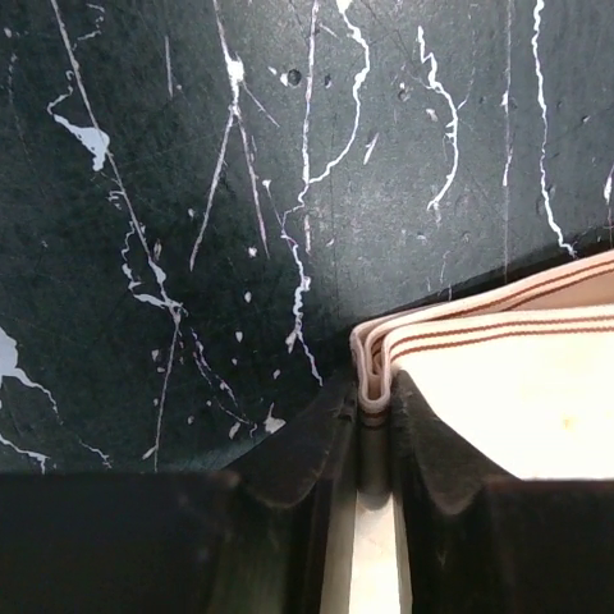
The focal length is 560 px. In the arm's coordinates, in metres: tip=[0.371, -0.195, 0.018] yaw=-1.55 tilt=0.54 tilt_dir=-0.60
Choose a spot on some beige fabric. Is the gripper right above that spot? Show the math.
Beige fabric: at (608, 370)
Spot straight below the gripper: (368, 372)
Gap right in the picture: about 0.069 m
Gap up in the picture: about -0.005 m
Picture right, in the arm's axes = (cos(yaw), sin(yaw)) = (cos(-1.55), sin(-1.55)) = (0.021, -1.000)
Picture up, in the arm's axes = (-sin(yaw), cos(yaw)) = (1.000, 0.021)
Move = gap right * picture right + gap up * picture up = 0.069 * (0.021, -1.000) + (-0.005) * (1.000, 0.021) = (-0.004, -0.069) m
Target = tip + move = (0.371, -0.195) + (-0.004, -0.069) = (0.367, -0.264) m
Distance to move = sqrt((-0.004)^2 + (-0.069)^2) = 0.069 m
Lined up (within 0.02 m)? 0.069 >= 0.02, so no
